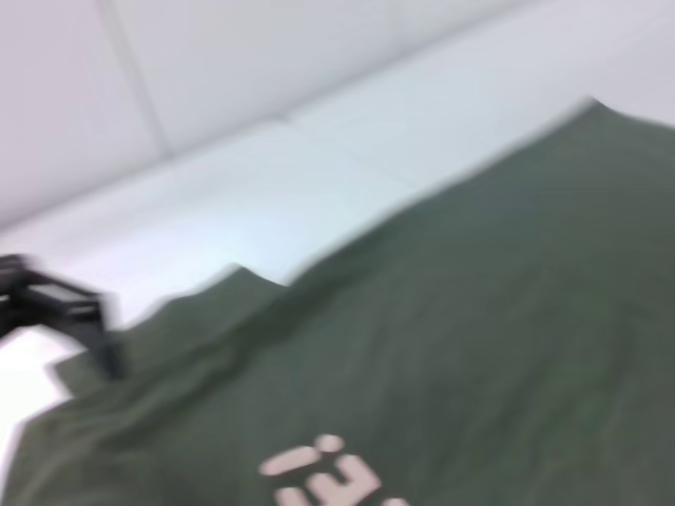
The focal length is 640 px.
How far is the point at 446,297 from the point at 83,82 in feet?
1.641

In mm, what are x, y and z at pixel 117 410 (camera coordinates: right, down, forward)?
(-162, 111, 461)

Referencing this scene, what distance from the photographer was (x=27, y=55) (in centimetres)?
69.3

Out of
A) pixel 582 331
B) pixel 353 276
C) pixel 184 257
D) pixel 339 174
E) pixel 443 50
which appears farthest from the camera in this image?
pixel 443 50

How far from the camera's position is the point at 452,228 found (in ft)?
1.904

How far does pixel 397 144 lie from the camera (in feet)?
2.439

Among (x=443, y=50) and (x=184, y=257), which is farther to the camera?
(x=443, y=50)

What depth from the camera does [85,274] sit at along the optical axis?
62.9 cm

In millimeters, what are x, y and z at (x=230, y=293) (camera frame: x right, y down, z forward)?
(-99, 33, 560)

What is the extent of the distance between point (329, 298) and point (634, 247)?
0.810ft

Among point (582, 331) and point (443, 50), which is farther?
point (443, 50)

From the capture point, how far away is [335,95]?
90.8 cm

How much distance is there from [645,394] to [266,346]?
262 mm

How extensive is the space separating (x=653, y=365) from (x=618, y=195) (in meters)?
0.211

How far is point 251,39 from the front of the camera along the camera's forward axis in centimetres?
81.6

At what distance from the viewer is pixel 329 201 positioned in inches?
26.03

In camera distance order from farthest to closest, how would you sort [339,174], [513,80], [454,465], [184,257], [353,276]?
[513,80]
[339,174]
[184,257]
[353,276]
[454,465]

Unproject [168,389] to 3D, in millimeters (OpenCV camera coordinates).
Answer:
(-128, 98, 469)

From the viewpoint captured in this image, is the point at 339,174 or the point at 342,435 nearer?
the point at 342,435

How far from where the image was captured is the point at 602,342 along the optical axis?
43.6cm

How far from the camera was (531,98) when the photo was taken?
77.8cm

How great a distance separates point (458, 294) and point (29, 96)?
0.527 metres

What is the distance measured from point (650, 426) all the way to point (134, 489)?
0.314 metres
